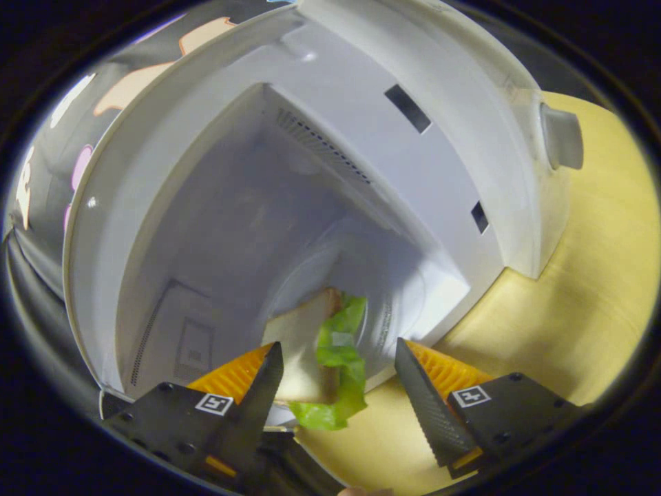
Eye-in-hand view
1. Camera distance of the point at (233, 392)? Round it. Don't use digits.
Seven centimetres
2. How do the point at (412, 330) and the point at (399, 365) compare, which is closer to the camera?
The point at (399, 365)
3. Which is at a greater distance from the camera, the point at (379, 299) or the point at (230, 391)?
The point at (379, 299)
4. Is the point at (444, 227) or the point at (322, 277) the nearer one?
The point at (444, 227)
